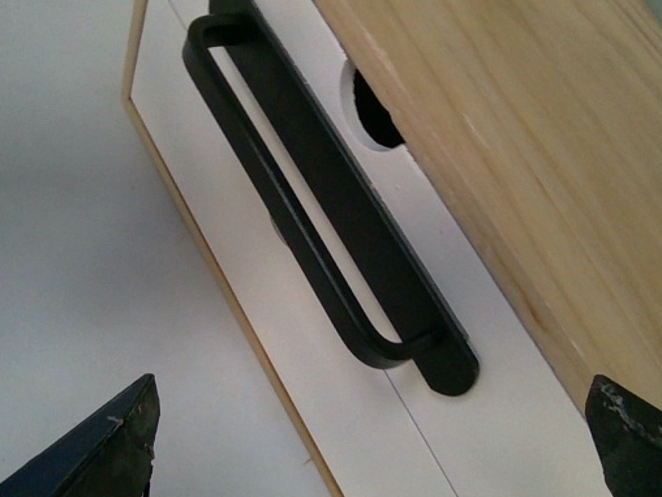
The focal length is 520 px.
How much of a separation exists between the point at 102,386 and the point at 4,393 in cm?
4.8

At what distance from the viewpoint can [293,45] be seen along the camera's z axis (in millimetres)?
216

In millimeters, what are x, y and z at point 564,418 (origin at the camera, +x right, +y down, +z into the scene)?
(75, 55, 166)

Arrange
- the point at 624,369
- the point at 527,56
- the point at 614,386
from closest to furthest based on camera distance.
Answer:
1. the point at 614,386
2. the point at 624,369
3. the point at 527,56

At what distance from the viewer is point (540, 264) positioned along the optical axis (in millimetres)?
169

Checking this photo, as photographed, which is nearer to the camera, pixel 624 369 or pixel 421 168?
pixel 624 369

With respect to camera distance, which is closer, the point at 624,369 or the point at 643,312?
the point at 624,369

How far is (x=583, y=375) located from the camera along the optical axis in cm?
15.7

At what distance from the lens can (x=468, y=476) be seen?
0.208 meters

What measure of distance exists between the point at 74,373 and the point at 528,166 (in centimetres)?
25.6

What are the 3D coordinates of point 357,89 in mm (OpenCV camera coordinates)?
(10, -62, 207)

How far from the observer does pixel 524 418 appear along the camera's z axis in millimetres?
178

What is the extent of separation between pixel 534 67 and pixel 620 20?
0.424 feet

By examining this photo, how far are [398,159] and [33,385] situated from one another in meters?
0.230

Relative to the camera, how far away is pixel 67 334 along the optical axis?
0.293 meters

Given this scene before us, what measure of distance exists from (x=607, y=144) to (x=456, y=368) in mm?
126

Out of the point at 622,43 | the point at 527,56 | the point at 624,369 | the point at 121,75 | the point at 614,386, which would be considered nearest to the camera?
the point at 614,386

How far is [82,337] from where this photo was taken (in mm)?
296

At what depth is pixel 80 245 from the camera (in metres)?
0.321

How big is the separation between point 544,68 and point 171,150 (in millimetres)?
226

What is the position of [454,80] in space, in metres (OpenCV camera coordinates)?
(0.046, -0.063, 0.199)

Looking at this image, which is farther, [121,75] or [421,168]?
[121,75]

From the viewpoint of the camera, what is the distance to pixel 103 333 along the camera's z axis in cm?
30.2
